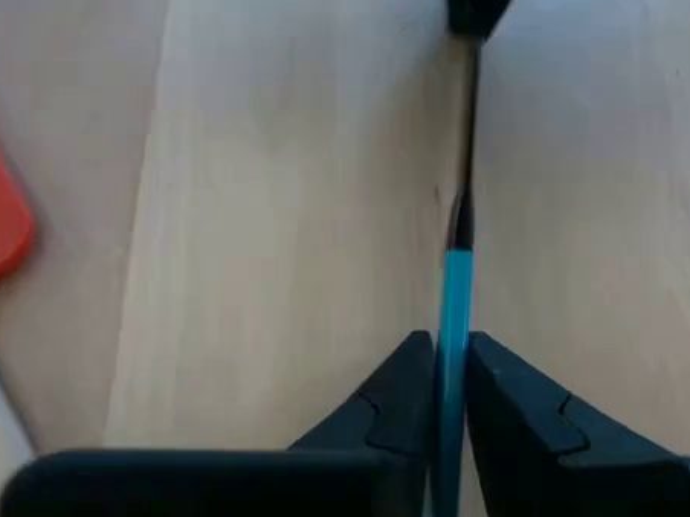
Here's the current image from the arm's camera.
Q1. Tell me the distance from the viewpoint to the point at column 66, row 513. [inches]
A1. 1.5 in

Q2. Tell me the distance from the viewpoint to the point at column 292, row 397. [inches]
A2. 4.2 in

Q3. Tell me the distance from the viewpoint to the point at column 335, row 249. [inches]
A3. 4.5 in

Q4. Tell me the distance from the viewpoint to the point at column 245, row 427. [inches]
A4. 4.1 in

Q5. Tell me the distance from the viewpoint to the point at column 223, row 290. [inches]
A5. 4.5 in

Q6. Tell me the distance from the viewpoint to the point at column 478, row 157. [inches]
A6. 4.8 in

